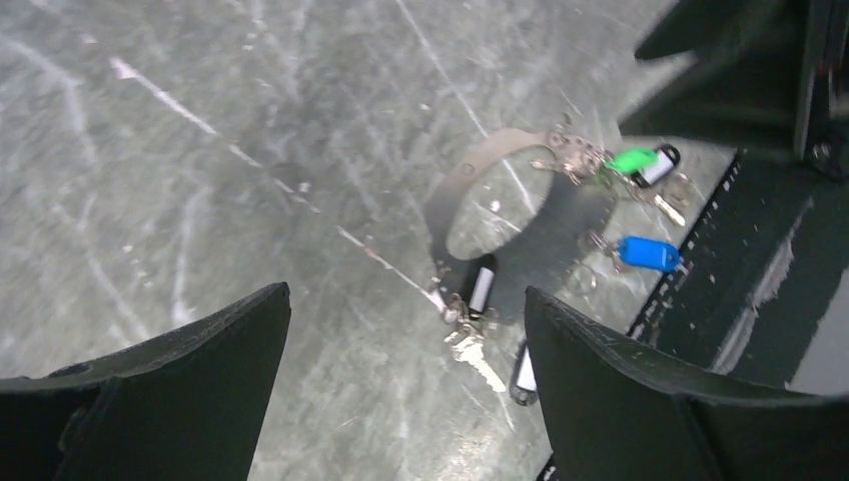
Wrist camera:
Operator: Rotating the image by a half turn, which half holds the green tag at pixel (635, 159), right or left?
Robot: left
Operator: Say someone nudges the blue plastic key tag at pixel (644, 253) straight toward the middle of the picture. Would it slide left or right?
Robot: left
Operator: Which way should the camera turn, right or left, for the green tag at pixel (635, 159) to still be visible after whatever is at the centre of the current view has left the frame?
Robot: right
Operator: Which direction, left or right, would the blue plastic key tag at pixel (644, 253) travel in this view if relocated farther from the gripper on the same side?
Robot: right
